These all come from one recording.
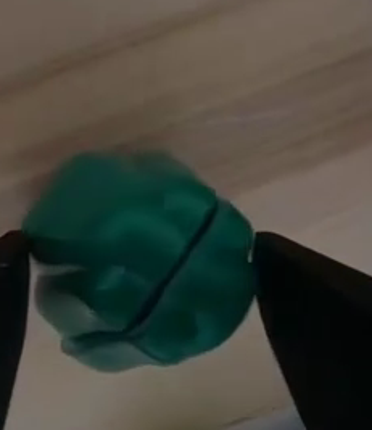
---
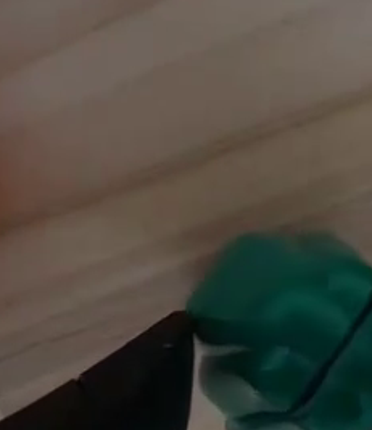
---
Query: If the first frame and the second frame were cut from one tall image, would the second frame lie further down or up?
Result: up
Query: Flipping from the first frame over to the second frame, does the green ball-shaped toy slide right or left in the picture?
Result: right
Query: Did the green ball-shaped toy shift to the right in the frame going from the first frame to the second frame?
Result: yes
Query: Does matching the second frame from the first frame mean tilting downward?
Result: no
